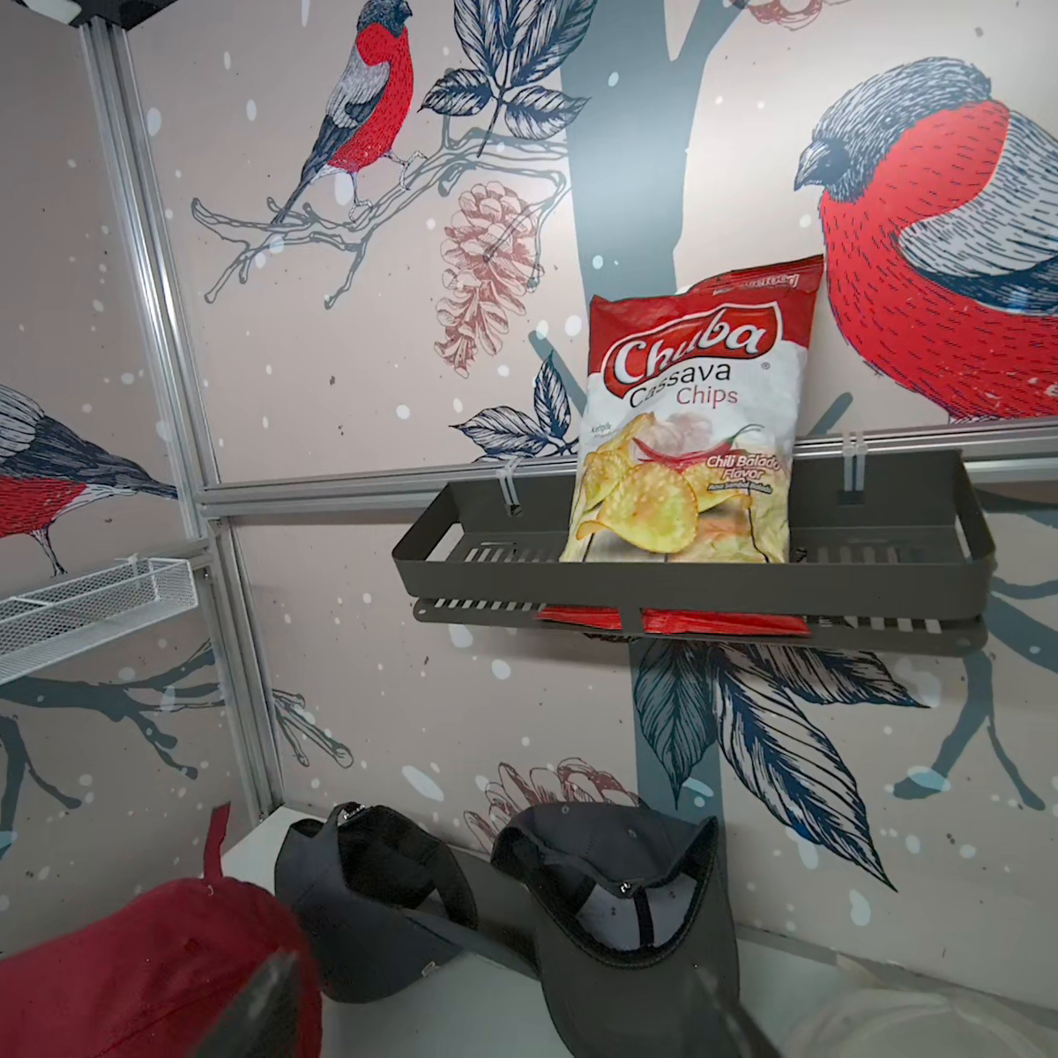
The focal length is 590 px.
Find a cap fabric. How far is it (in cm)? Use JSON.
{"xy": [624, 872], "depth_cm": 56.8}
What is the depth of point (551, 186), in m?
0.540
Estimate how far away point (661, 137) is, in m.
0.491
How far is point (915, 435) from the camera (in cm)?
41.6
